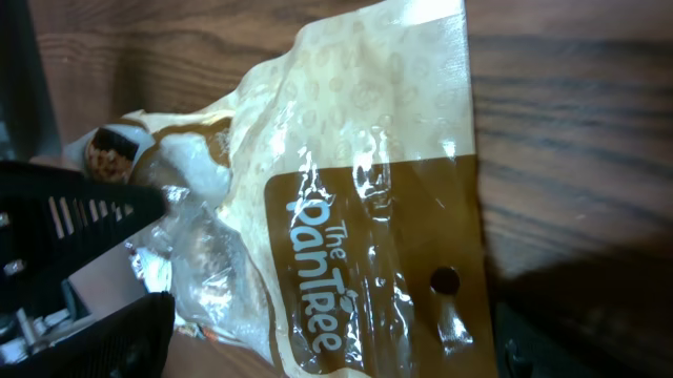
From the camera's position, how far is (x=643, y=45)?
0.213 ft

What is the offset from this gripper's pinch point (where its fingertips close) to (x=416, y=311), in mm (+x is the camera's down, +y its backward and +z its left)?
(3, -8, -25)

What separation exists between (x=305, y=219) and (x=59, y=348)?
0.221 feet

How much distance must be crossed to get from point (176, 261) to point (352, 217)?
0.11m

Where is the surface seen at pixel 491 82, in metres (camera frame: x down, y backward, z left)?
(-0.026, -0.084, -0.039)

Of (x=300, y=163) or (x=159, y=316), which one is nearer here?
(x=159, y=316)

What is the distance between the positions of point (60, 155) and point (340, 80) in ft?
1.52

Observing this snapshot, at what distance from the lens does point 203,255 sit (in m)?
0.16

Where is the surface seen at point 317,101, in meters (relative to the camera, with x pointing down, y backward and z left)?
(-0.027, -0.109, 0.005)

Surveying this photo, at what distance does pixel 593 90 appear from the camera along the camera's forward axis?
0.07 meters

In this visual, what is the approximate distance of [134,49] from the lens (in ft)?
0.70

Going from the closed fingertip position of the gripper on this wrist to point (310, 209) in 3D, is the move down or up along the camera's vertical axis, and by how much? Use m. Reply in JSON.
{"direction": "up", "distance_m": 0.028}

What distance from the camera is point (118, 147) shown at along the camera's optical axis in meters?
0.18

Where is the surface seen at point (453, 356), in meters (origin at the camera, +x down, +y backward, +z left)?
(0.050, -0.100, -0.036)

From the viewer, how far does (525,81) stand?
0.08 m

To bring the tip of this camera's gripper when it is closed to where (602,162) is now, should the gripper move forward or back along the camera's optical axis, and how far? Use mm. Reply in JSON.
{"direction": "back", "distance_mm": 22}

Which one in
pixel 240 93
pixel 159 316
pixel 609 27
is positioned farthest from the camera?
pixel 240 93

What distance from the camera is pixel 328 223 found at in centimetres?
10.9

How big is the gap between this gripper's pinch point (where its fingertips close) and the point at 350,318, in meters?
0.02

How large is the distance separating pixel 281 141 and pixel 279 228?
1.18 inches

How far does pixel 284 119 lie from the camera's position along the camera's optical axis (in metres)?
0.12

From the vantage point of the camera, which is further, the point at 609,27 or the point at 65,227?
the point at 65,227

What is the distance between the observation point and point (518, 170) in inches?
3.32

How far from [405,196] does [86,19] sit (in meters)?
0.29

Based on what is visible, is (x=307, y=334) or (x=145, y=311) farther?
(x=307, y=334)

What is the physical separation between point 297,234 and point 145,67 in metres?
0.17

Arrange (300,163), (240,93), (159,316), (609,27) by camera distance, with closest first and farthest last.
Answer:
(609,27)
(159,316)
(300,163)
(240,93)
